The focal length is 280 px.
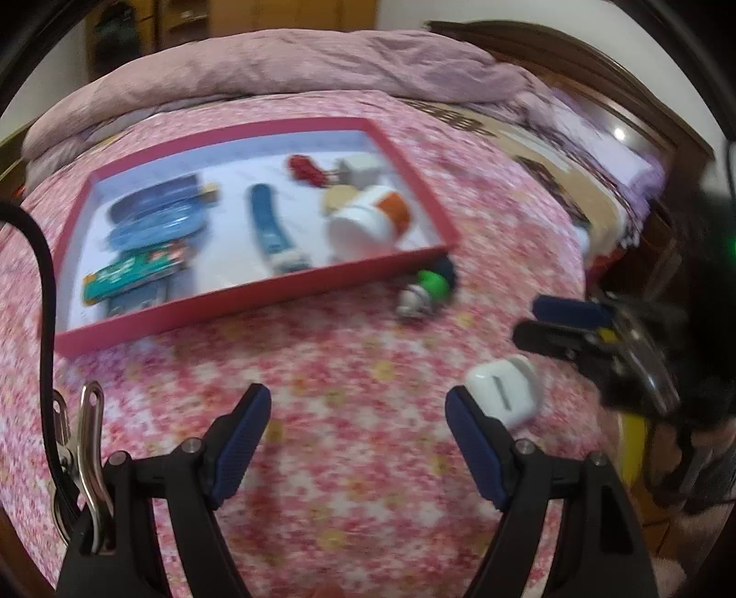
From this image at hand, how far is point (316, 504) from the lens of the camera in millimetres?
109

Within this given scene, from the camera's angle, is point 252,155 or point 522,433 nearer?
point 522,433

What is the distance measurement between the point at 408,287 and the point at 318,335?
0.222 ft

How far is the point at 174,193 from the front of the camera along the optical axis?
15.8 cm

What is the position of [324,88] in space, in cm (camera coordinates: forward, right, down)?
(52.3, -7.7, -55.2)

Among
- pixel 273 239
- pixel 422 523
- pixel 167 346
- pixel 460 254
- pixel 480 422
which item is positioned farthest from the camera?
pixel 460 254

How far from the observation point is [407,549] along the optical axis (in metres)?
0.102

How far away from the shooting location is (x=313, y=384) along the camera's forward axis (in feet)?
0.466

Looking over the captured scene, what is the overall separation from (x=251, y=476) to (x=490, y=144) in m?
0.451

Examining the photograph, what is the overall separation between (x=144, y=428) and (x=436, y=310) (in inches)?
7.48

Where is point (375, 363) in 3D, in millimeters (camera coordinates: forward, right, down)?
(154, 10, 27)

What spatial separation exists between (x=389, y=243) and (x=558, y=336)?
0.107m

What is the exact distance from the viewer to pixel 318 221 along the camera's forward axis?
19.2 cm

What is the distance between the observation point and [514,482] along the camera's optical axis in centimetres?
5.9

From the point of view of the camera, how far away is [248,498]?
0.105 metres

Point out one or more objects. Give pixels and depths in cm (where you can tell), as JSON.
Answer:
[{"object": "orange label", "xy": [395, 211], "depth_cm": 15.6}, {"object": "white earbud case", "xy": [504, 396], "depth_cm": 13.8}, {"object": "red tray", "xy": [258, 295], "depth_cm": 13.9}, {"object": "rumpled pink quilt", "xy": [276, 69]}]

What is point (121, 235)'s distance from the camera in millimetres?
134

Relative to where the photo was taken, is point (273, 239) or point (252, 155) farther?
point (252, 155)
